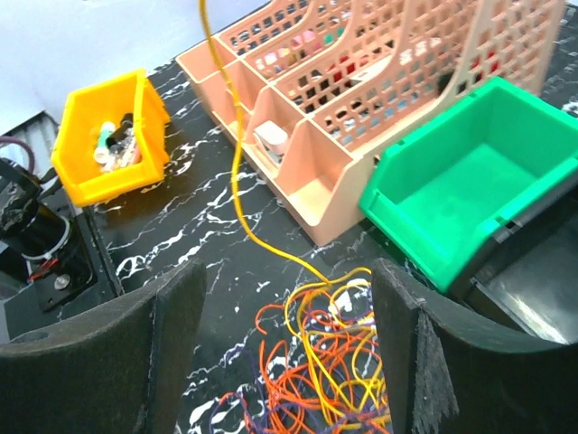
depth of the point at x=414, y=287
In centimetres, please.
10.7 centimetres
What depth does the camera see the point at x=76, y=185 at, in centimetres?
50.4 centimetres
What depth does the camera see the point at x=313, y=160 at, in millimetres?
443 millimetres
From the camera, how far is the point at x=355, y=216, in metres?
0.406 metres
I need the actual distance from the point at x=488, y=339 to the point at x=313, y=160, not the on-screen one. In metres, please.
0.387 metres
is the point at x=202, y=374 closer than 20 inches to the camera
yes
